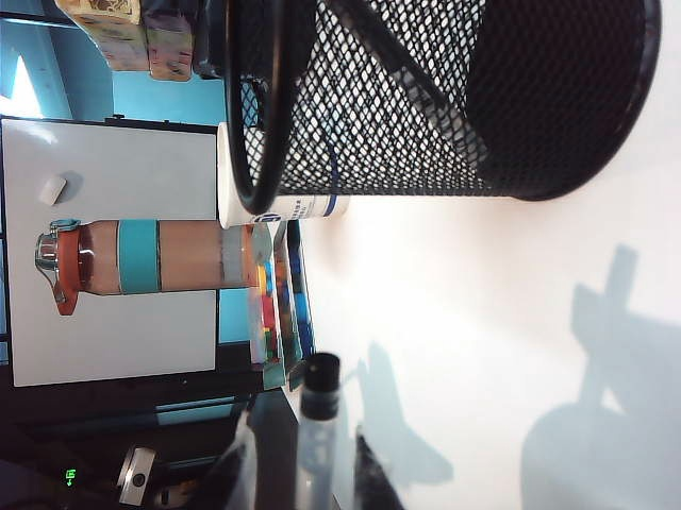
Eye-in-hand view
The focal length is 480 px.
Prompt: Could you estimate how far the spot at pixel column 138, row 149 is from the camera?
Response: 227.5 cm.

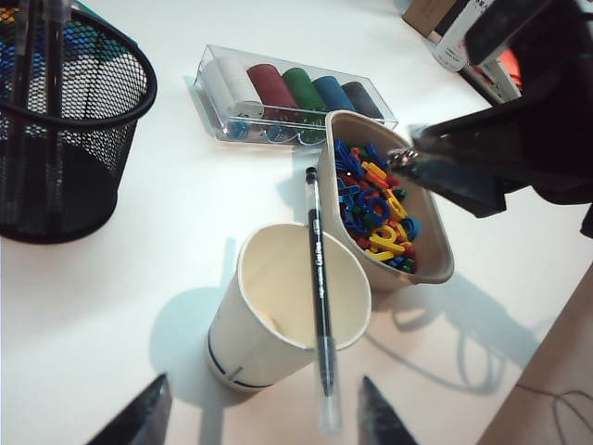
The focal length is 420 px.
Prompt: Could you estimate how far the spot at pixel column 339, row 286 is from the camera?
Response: 23.9 cm.

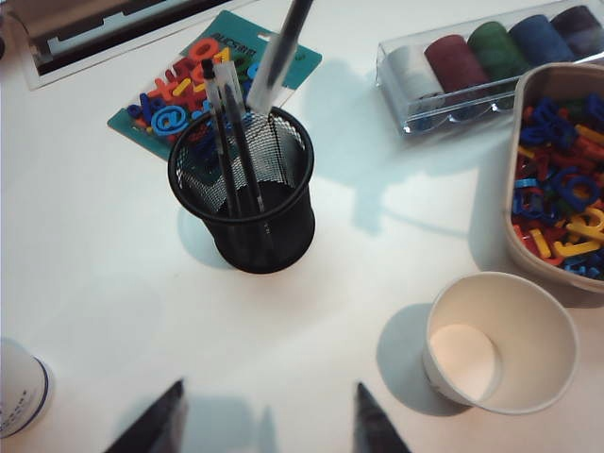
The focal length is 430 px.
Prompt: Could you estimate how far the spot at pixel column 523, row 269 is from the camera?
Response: 31.6 cm.

